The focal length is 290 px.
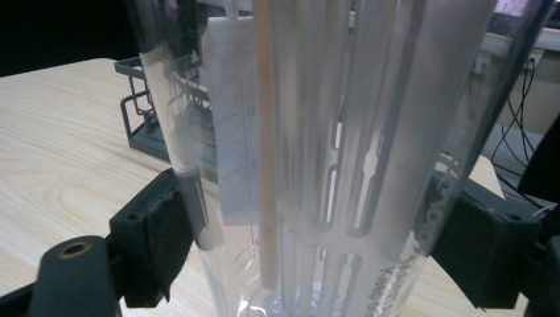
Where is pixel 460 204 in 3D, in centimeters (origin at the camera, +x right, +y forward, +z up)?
(4.7, 7.4, -1.2)

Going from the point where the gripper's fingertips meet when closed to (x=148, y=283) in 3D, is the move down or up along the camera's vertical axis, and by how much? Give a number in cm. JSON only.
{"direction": "down", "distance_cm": 2.3}

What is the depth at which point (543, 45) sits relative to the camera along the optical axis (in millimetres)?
1164

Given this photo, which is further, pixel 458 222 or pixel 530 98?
pixel 530 98

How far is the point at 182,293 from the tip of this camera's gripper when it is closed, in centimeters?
15.4

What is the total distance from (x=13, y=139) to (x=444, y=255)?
0.464 m

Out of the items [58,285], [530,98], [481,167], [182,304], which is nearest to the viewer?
[58,285]

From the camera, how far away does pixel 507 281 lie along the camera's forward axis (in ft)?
0.220

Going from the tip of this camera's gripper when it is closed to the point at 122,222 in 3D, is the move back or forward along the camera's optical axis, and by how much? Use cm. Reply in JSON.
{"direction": "back", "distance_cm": 5.0}

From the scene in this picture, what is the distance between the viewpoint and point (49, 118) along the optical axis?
15.92 inches

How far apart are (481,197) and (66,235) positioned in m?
0.290

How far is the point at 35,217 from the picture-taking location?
0.253 m

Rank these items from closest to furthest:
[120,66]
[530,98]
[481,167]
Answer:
[120,66]
[481,167]
[530,98]

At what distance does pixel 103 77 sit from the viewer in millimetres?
557

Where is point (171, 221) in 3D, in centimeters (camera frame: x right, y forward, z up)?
(-2.8, 7.5, -1.7)

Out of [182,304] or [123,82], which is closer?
[182,304]

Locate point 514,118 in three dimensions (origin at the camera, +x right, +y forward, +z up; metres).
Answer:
(1.067, 1.293, 0.182)

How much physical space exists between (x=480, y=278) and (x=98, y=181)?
0.332 meters

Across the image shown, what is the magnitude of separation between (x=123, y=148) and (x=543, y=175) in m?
1.447

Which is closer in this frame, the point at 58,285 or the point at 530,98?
the point at 58,285

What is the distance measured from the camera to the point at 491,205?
2.71 inches

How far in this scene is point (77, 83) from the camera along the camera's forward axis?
517mm

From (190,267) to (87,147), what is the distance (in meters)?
0.232

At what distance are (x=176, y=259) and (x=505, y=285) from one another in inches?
3.24

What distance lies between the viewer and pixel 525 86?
1.252 metres

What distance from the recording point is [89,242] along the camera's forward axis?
0.206 feet

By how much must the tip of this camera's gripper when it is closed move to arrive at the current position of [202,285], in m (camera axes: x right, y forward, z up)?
(-0.066, 0.101, -0.089)
